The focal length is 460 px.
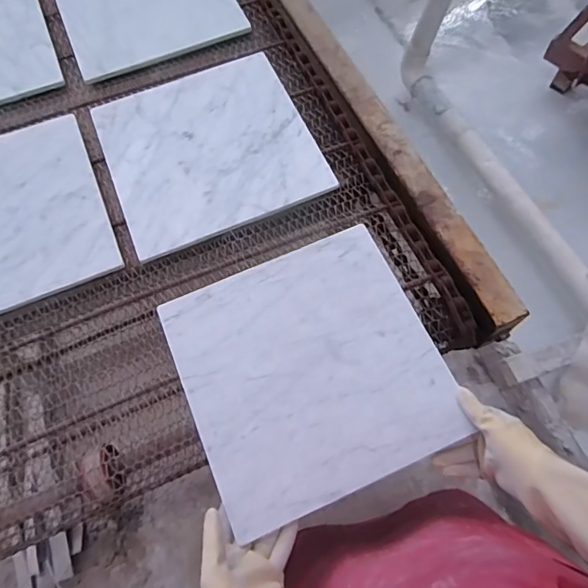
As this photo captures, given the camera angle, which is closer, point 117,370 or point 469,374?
point 117,370

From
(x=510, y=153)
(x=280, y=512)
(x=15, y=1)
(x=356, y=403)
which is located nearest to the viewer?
(x=280, y=512)

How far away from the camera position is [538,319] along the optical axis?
141.5cm

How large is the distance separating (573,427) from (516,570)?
0.97 m

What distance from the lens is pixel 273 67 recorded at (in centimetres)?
76.7

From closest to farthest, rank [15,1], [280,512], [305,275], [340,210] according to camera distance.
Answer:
[280,512]
[305,275]
[340,210]
[15,1]

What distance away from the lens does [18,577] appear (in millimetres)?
1093

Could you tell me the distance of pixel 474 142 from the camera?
138.9cm

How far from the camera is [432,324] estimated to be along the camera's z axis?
0.60m

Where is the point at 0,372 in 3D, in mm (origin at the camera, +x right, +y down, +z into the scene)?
(-371, 99, 580)

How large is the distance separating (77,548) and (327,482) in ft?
3.01

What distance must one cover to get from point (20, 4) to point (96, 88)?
24.8 cm

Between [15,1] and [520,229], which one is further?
[520,229]

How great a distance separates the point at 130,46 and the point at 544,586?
0.91 metres

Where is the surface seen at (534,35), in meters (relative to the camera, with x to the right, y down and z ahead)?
(0.926, -0.995, 1.767)

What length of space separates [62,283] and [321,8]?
1.95 metres

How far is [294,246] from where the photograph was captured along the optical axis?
639mm

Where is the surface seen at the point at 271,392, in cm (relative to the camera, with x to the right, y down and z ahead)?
(-2.6, 11.8, 54.7)

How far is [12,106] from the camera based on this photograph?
75.0 centimetres

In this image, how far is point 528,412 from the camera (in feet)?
3.83

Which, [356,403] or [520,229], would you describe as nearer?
[356,403]

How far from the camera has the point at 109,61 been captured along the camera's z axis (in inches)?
30.64

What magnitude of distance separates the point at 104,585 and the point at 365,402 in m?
0.96
